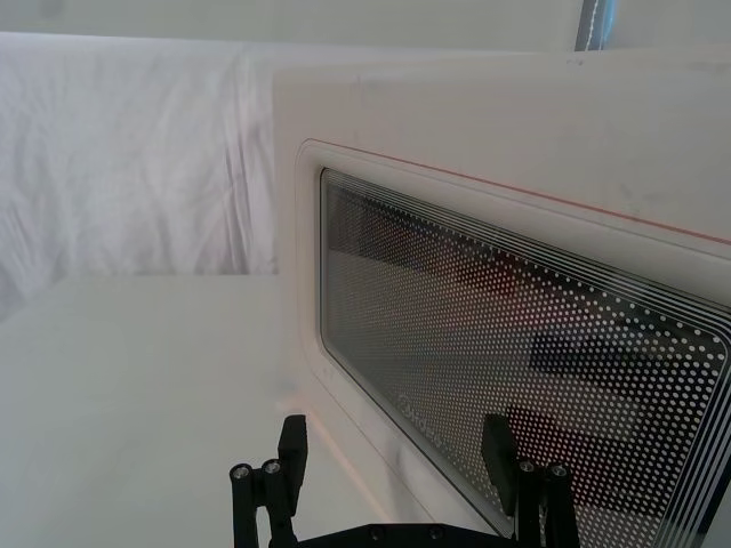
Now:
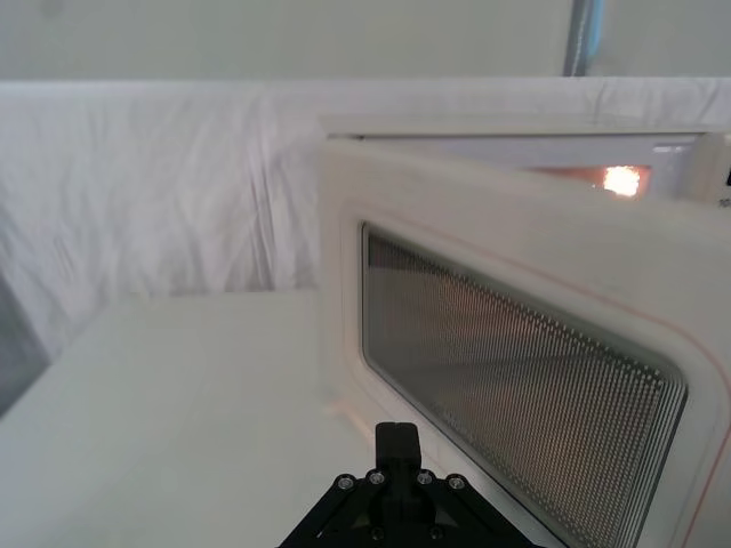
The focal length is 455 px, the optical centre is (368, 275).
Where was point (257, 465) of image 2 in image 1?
[184, 466]
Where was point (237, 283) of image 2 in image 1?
[207, 266]
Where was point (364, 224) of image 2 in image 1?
[324, 170]
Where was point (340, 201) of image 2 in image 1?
[297, 144]
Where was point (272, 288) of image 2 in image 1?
[246, 273]
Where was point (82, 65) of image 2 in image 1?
[57, 26]
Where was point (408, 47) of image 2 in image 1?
[409, 24]
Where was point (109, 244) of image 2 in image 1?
[68, 216]
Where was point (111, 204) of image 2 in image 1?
[71, 171]
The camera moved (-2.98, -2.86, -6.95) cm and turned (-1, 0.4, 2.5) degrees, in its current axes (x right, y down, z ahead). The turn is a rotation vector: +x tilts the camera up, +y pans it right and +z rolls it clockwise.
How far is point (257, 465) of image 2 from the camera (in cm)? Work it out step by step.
In image 1: (184, 466)
Lens distortion: small
Corrected for the turn = (184, 466) rotated by (1, -0.4, -2.5) degrees = (190, 465)
Shift in x = 190 - 257 = -67 px
Pixels from centre = 190 - 368 = -178 px
Depth = (focal length * move right - pixels from centre * move ahead) / shift = (455 * (-2.98) - (-178) * (-6.95)) / (-67) = (-1355.9 - 1237.1) / (-67) = -2593 / (-67) = 38.7 cm
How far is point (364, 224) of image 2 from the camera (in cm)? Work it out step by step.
In image 1: (324, 170)
Lens distortion: small
Corrected for the turn = (324, 170) rotated by (1, -0.4, -2.5) degrees = (316, 164)
Shift in y = 164 - 224 = -60 px
Pixels from centre = 164 - 275 = -111 px
Depth = (focal length * move down - pixels from centre * move ahead) / shift = (455 * (-2.86) - (-111) * (-6.95)) / (-60) = (-1301.3 - 771.45) / (-60) = -2072.75 / (-60) = 34.5 cm
